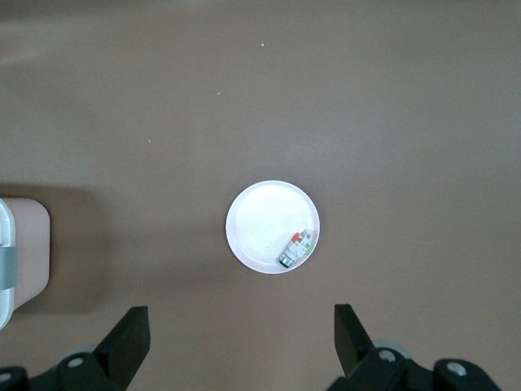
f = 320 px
the white plate seen at (256,224) width estimate	19 centimetres
the white plate seen at (256,224) distance from viewpoint	63 centimetres
